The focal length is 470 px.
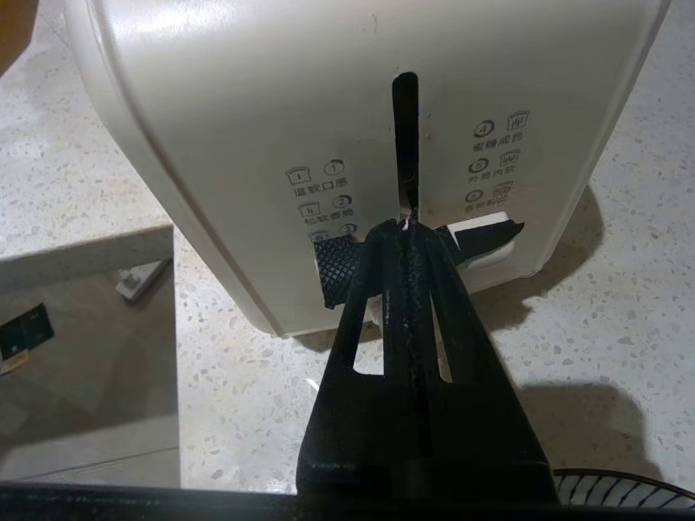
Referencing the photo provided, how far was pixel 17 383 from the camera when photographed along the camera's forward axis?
3.927ft

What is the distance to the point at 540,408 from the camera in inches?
7.94

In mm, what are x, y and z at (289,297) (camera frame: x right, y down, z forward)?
(-19, 12, 154)

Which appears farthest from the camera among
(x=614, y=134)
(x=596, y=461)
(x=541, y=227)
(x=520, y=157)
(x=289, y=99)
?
(x=614, y=134)

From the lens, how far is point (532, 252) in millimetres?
163

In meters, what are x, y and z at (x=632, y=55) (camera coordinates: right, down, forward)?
(0.061, -0.044, 0.099)

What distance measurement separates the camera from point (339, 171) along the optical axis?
0.357 feet

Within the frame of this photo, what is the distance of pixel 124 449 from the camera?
106.2 cm

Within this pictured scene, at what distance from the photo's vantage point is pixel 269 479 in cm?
17.2

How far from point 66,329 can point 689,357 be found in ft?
4.596

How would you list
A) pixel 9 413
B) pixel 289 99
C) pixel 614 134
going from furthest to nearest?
pixel 9 413 → pixel 614 134 → pixel 289 99

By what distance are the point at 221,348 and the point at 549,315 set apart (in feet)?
0.495

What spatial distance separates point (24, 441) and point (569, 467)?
131.8 centimetres

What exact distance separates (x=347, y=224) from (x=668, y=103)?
0.252m

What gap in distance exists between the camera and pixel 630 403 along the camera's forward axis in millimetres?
200

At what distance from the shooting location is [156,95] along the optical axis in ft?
0.288

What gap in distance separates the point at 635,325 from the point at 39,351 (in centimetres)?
140.8

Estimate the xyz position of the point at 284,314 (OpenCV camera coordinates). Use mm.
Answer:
(-22, 19, 164)

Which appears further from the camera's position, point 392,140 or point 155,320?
point 155,320

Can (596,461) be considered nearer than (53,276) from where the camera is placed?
Yes

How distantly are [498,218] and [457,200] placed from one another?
0.061 feet

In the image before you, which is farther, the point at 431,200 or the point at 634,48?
the point at 431,200

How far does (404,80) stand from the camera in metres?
0.092
